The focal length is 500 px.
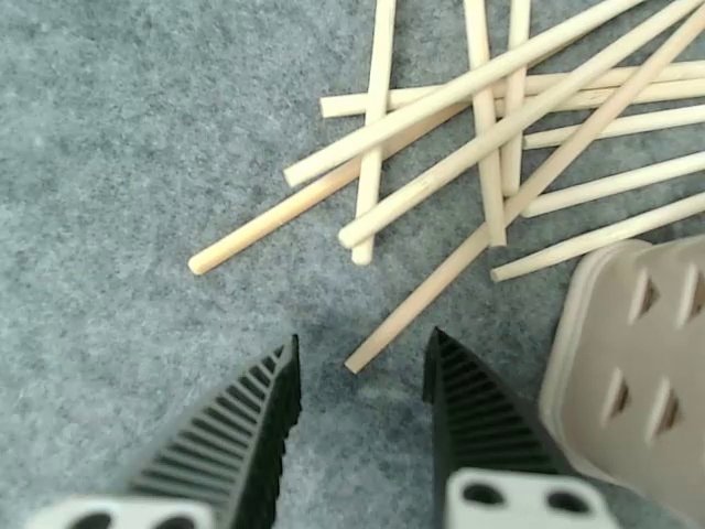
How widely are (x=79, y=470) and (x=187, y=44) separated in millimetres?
103

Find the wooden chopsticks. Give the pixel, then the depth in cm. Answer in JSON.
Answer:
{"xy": [485, 122], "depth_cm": 11.4}

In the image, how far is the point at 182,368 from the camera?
11.9 centimetres

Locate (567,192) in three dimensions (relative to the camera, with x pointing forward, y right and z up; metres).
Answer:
(0.124, 0.056, 0.016)

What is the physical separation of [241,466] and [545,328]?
0.083 metres

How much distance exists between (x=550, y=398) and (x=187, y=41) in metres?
0.123

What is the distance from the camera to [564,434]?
116mm

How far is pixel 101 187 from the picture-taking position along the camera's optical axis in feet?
0.390

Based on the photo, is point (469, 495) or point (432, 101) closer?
point (469, 495)

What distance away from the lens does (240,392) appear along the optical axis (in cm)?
9.7

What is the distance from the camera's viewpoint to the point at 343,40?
12.5 centimetres

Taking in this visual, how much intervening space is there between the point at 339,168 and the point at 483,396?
60mm

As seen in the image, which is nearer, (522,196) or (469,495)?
(469,495)

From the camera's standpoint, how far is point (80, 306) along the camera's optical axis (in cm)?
11.7

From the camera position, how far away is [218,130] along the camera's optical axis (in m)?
0.122

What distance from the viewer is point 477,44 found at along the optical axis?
0.118 m

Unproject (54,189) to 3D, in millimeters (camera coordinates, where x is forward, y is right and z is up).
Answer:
(118, -67, 16)
